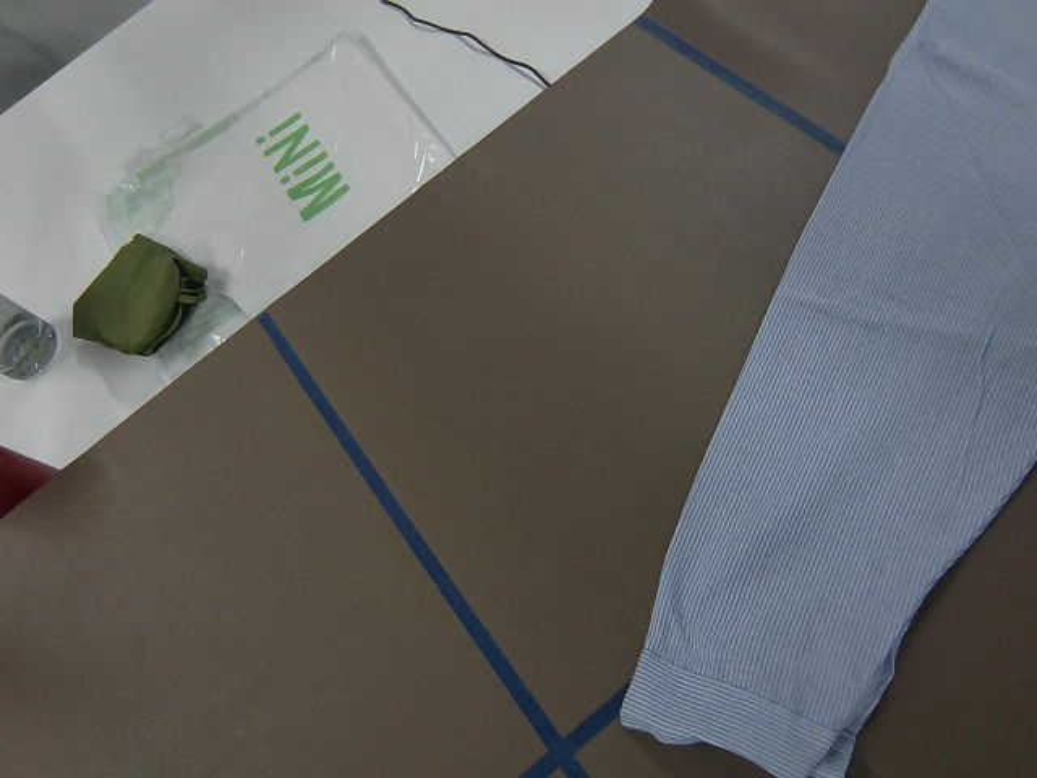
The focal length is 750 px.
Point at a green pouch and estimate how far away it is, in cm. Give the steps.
Location: (135, 307)
Edges: (103, 343), (178, 255)
Span in pixels = sqrt((178 - 103)**2 + (343 - 255)**2) = 116 px
True span ~ 11.2 cm
Depth = focal length * true span / span in pixels = 750 * 11.2 / 116 = 72.4 cm
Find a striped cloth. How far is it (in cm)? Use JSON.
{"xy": [877, 436], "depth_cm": 44.2}
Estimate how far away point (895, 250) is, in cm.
48.9
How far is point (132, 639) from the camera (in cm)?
51.6
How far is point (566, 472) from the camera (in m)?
0.486
